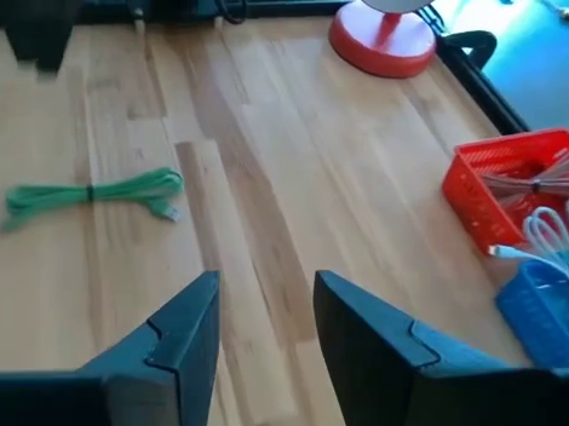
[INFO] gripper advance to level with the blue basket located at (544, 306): 17.4 cm.
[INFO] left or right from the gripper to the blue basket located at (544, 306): Right.
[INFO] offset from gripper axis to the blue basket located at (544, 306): 23.8 cm to the right and 12.1 cm down.
